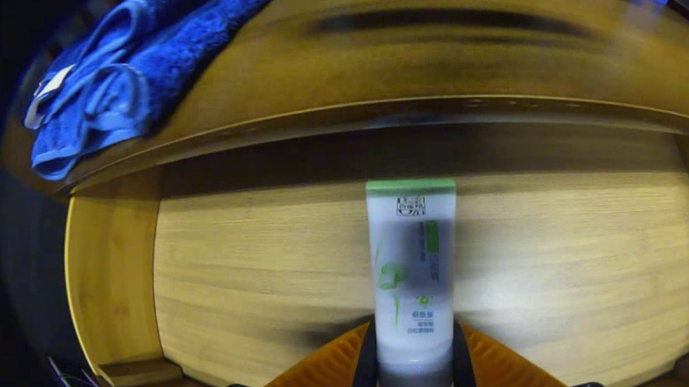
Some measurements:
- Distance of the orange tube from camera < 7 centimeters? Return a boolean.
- I'd need a view that shows the orange tube, and this one doesn't.
- Find the white tube. Give the pixel, then the depth in centimetres.
- (411,276), 11.1 centimeters
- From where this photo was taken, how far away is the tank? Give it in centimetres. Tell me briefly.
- No tank in view, so I can't say.
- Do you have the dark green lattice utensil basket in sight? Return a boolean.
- false
- What's the depth to the spot at (603,349)? Give it in centimetres. Tell me briefly.
- The depth is 9.9 centimeters.
- i need the depth for the spot at (533,350)
Give it in centimetres. Tell me briefly.
- Depth: 11.7 centimeters.
